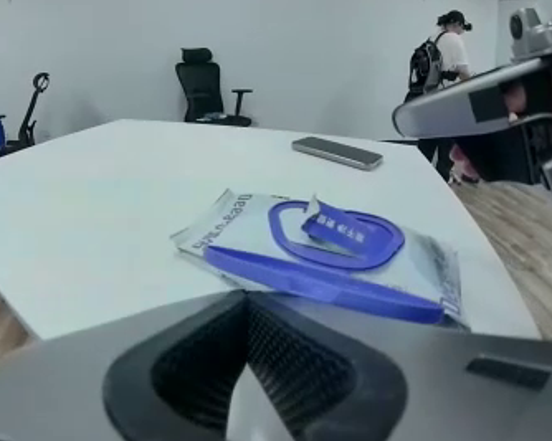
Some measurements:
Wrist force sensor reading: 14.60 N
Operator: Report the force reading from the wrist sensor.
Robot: 14.60 N
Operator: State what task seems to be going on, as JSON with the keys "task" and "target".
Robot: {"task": "reaching toward or handling a packet on a table with a gripper", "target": "soft packet with a blue lid"}
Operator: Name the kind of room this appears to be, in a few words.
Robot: An office or lab room
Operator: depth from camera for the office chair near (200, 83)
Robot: 2.144 metres
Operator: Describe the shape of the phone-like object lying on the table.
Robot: It is a thin, flat rectangle with rounded corners.
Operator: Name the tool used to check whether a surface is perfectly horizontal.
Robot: A spirit level
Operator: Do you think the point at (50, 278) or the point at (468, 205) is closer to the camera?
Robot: the point at (50, 278)
